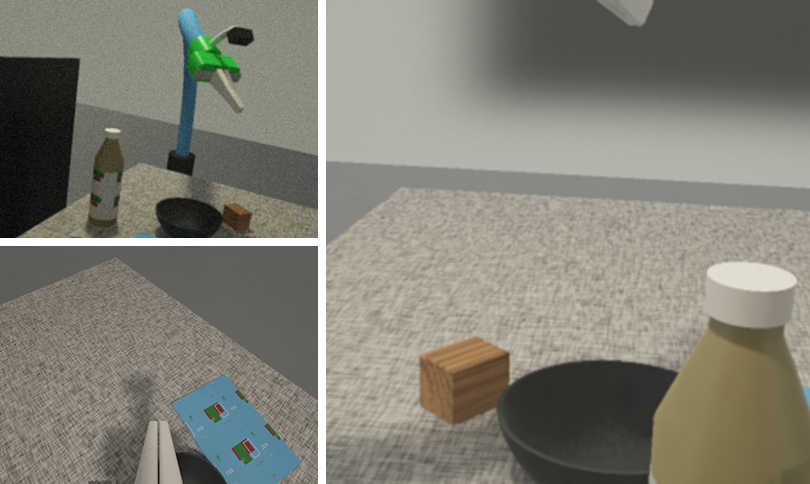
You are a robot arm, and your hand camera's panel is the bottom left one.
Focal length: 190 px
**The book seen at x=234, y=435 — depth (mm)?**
361mm.

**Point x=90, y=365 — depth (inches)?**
About 18.1in from the camera.

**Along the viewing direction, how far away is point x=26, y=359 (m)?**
About 0.469m.

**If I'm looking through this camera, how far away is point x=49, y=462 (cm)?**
About 34.5cm from the camera.

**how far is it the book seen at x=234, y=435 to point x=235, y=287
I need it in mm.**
They're about 1913mm apart.

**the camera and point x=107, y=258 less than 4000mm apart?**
yes

